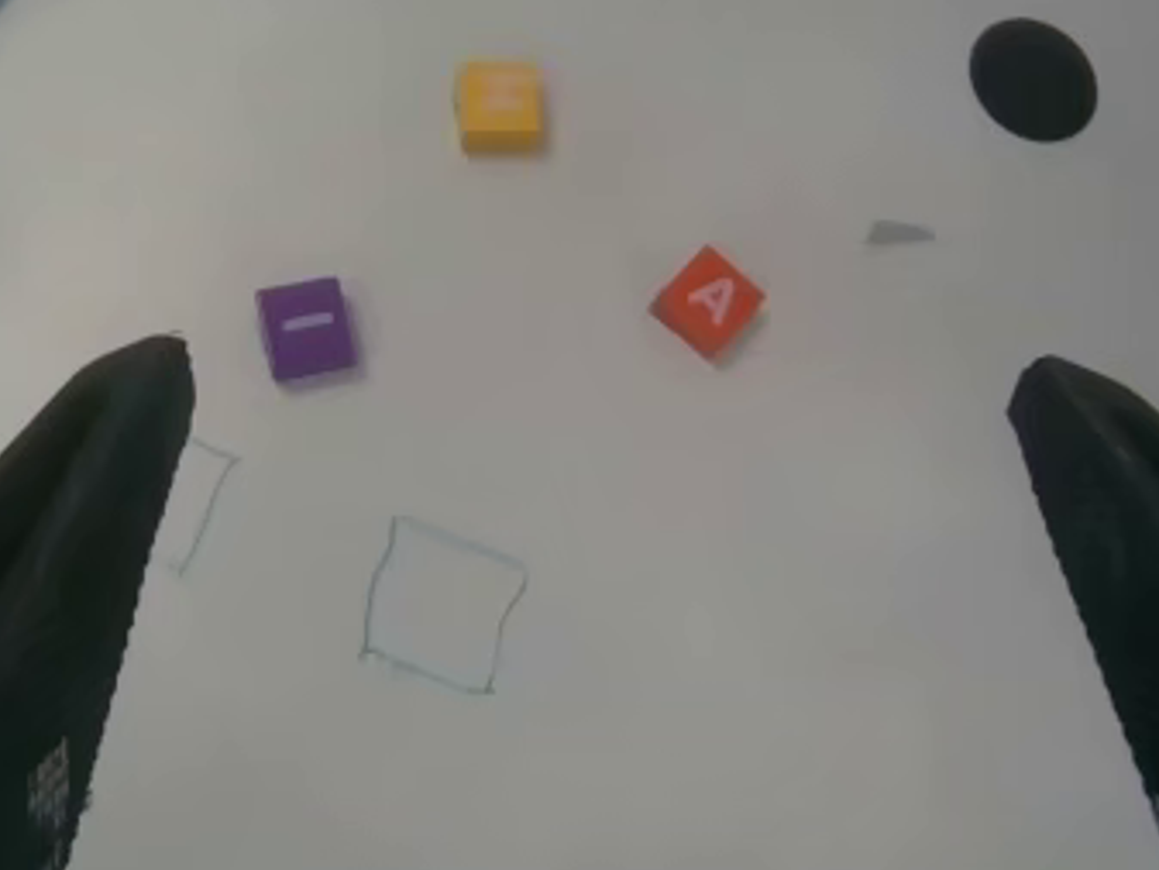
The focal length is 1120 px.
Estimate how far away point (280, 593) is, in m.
0.38
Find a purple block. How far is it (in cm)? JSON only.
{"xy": [304, 311], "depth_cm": 38.9}
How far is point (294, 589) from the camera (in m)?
0.38
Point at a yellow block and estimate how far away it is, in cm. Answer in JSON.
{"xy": [496, 87], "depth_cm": 42.0}
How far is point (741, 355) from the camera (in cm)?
42.7
